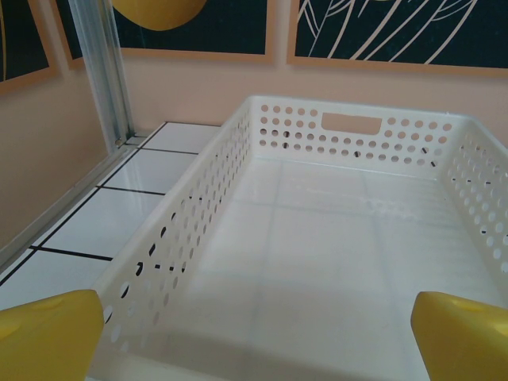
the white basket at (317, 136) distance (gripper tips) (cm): 32
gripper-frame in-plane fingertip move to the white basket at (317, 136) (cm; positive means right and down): 8, 4
